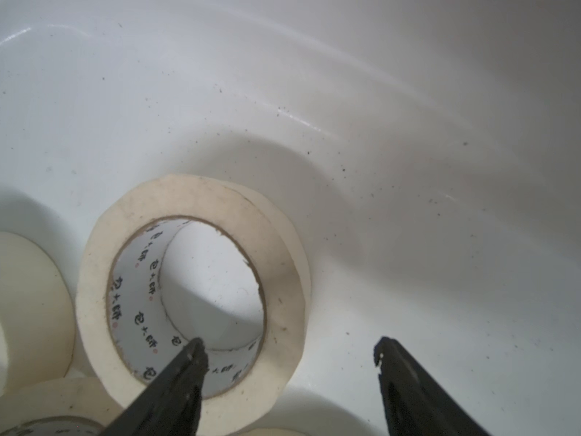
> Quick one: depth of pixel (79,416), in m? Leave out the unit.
0.132
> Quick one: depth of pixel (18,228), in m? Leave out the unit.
0.173
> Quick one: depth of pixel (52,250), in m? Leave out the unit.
0.168
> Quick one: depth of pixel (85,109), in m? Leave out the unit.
0.160
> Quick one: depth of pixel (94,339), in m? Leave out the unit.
0.123
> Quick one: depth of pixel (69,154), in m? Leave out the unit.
0.163
